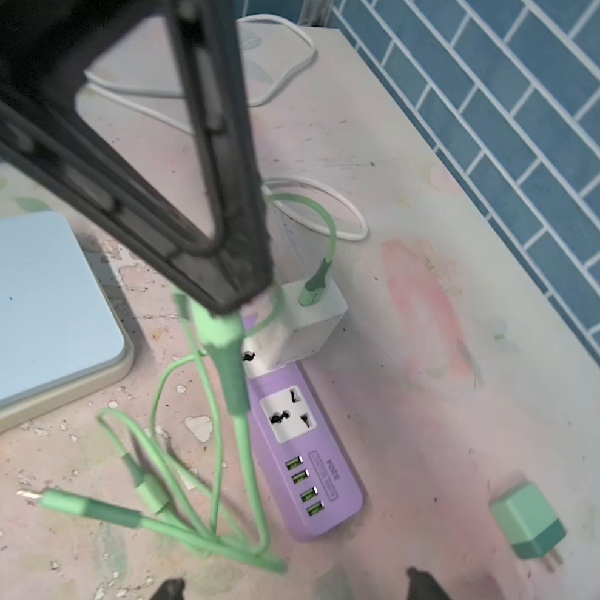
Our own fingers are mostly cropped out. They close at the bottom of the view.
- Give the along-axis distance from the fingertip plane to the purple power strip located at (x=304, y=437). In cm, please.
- 18.1 centimetres from the fingertips.
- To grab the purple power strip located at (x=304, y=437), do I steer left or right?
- Right, I think.
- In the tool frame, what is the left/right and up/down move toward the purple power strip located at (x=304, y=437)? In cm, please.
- The gripper should go 1.1 centimetres right and 9.3 centimetres down.
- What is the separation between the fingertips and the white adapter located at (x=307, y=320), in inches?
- About 7.7 inches straight-line.
